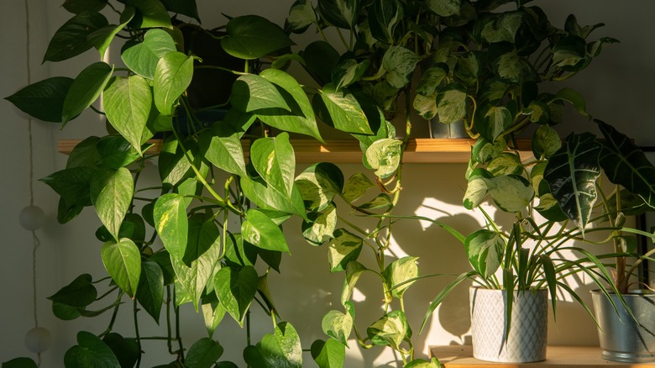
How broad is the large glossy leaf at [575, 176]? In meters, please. around 0.08 meters
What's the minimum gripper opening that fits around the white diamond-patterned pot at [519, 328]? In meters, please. around 0.12 meters
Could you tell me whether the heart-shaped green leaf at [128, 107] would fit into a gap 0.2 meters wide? yes
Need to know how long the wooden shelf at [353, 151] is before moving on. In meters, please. around 0.82 meters
